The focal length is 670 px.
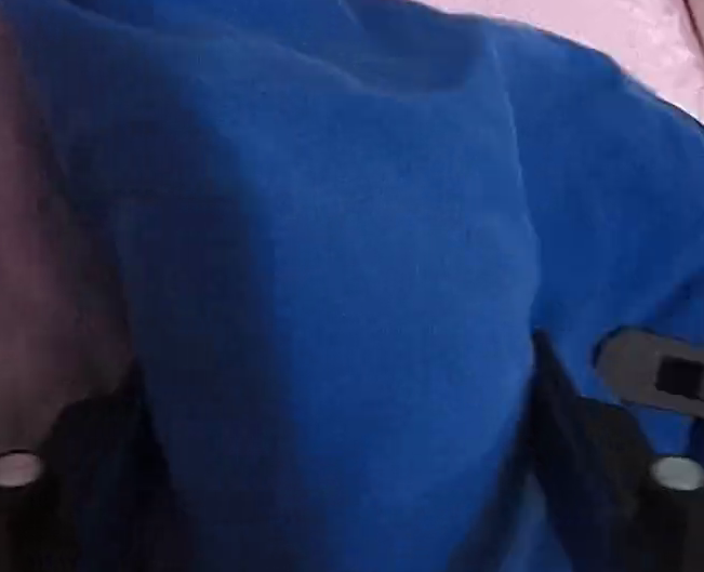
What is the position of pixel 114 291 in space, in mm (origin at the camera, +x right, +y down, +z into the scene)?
(-47, 2, 128)

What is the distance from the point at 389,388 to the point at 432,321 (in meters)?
0.011

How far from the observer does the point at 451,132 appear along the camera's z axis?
10.3 centimetres

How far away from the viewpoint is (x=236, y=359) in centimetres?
8.6

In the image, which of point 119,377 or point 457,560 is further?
point 119,377

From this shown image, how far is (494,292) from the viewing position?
0.101 m

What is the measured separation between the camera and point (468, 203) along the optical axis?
102 millimetres

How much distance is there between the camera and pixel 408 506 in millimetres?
91

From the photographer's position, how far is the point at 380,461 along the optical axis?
0.090m

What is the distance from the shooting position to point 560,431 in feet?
0.314

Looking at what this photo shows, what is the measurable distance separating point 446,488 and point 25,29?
0.101m

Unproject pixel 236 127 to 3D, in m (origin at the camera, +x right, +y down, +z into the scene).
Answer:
(-0.015, -0.021, 0.085)

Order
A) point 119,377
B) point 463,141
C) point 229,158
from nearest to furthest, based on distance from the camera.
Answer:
point 229,158 < point 463,141 < point 119,377

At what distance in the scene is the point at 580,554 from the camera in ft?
0.279

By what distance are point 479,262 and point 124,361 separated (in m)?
0.072

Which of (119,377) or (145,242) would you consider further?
(119,377)

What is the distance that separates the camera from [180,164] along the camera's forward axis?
8.6cm

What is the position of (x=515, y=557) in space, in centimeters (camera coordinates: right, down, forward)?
(2.7, 4.6, 10.3)

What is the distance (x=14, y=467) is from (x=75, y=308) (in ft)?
0.159

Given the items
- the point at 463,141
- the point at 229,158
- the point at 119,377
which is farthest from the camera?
the point at 119,377

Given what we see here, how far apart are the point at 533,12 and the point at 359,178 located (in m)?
0.239

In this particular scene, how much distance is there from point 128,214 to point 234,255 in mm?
20
